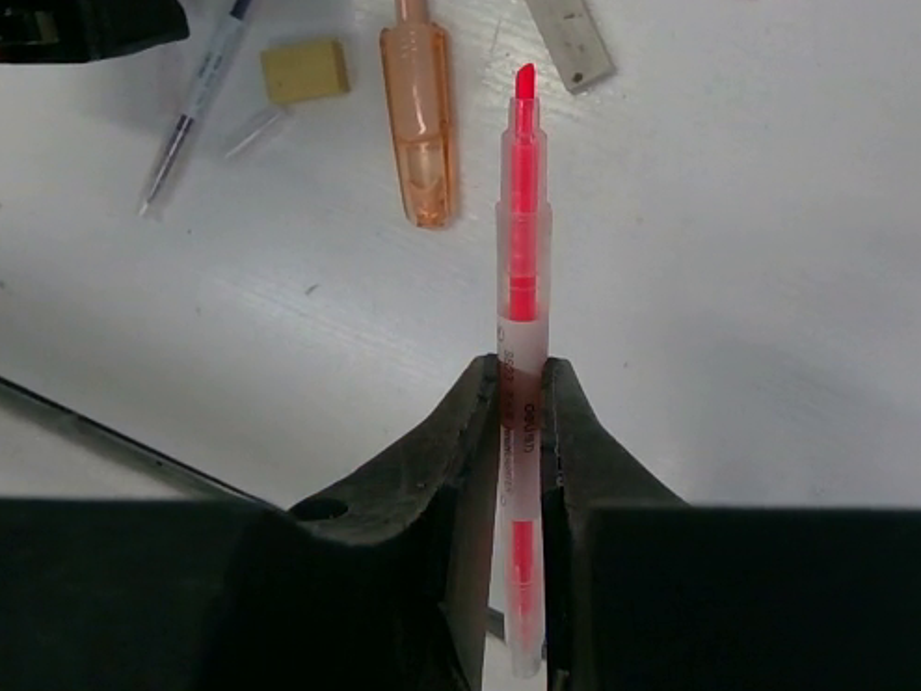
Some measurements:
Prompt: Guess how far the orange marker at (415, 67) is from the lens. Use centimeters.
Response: 29.8 cm

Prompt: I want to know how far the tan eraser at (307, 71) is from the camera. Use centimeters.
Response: 30.4 cm

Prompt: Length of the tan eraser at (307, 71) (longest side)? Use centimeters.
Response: 3.5 cm

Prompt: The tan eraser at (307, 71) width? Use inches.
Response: 0.9 in

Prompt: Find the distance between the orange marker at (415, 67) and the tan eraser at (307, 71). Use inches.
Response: 1.8 in

